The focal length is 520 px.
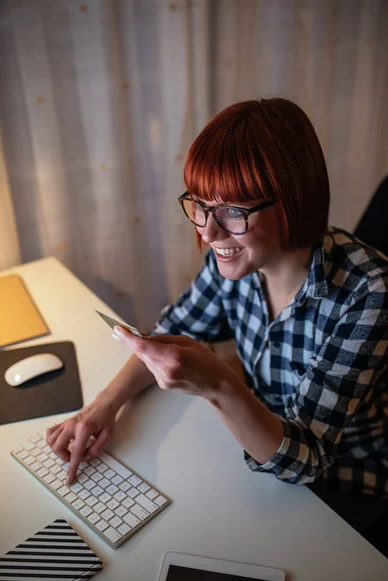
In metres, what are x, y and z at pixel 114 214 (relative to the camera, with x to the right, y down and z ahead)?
(-0.24, -0.23, 1.58)

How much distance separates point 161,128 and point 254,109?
0.80 meters

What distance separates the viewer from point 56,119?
140 cm

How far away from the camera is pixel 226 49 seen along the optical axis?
159 cm

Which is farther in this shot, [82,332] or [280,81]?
[280,81]

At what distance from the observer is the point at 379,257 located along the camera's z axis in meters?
0.91

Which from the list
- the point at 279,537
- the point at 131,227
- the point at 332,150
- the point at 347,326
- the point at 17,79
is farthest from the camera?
the point at 332,150

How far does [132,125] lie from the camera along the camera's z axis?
1.53 m

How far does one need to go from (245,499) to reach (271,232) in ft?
1.34

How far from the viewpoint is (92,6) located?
1332mm

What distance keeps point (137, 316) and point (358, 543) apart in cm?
119

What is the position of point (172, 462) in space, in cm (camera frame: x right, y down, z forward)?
(-3, 27, 82)

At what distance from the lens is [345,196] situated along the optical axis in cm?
205

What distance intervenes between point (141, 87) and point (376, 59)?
0.91 metres

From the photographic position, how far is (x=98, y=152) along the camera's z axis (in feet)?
4.91

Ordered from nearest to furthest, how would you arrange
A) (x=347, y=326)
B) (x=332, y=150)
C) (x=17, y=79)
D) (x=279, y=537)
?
(x=279, y=537)
(x=347, y=326)
(x=17, y=79)
(x=332, y=150)

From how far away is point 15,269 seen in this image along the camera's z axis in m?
1.44

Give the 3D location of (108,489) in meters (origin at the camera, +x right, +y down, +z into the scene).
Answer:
(-0.13, 0.29, 0.77)

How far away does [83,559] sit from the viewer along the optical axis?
0.67 metres

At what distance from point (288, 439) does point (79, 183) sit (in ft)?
3.33

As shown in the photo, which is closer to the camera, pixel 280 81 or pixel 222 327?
pixel 222 327

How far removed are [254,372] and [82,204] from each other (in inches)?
30.6

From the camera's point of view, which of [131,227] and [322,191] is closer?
[322,191]
